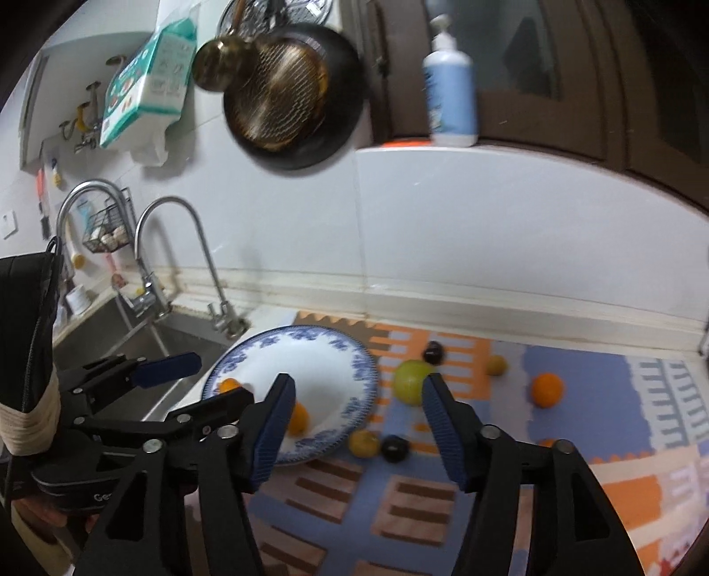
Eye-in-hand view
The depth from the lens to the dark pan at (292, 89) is 0.242m.
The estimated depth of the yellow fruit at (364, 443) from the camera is 0.221m.
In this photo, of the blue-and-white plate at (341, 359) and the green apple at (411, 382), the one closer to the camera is the green apple.
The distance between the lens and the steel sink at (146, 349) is 0.434m.
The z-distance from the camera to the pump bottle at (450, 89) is 0.230m.
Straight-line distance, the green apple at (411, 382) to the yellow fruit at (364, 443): 0.076m.
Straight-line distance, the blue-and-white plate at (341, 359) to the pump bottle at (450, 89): 0.359m.
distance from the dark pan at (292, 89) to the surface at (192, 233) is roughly 0.381m
